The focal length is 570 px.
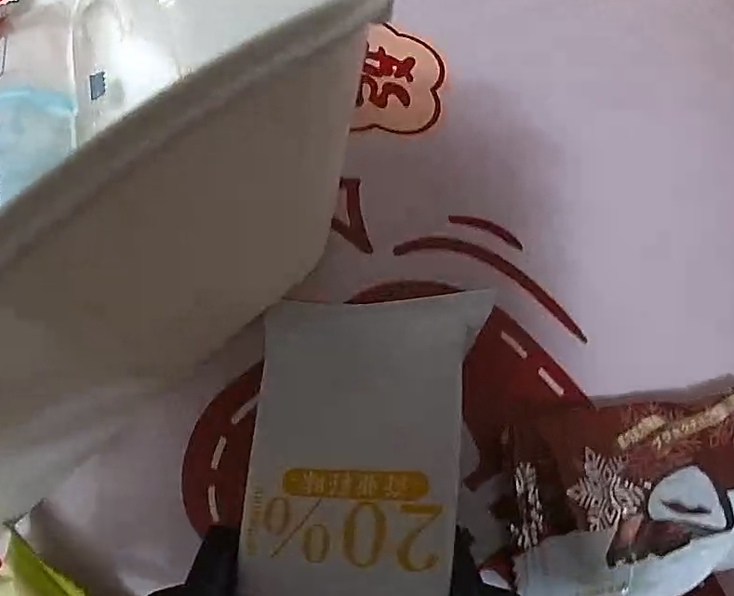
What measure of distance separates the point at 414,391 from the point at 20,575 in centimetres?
9.6

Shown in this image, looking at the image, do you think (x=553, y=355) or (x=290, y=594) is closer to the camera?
(x=290, y=594)

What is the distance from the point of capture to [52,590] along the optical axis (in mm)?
101

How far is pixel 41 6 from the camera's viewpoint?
14.9 cm

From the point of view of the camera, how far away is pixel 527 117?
16.0cm

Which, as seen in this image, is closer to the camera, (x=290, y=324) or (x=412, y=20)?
(x=290, y=324)

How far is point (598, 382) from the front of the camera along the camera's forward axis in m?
0.130

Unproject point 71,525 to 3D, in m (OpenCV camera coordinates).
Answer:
(-0.067, 0.049, 0.109)

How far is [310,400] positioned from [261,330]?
2.7 centimetres

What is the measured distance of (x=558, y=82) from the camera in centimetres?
16.8

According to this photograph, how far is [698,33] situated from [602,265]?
0.137m

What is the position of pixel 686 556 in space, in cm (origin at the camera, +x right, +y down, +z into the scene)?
(7.2, 5.3, 10.2)

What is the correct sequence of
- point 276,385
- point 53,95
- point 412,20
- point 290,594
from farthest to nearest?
point 412,20 → point 53,95 → point 276,385 → point 290,594

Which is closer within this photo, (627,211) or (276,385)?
(276,385)

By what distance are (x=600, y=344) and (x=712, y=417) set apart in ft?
0.120

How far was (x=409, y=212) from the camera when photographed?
144 millimetres

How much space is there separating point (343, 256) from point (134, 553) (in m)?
0.085

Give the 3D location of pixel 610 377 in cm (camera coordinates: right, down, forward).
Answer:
(6.0, 1.8, 13.1)

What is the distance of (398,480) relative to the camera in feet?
0.319

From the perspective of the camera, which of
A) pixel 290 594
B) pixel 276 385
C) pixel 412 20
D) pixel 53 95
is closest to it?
pixel 290 594

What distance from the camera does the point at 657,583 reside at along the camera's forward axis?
0.100 m

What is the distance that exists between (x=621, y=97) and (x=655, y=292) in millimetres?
70

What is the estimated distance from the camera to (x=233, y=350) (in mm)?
128
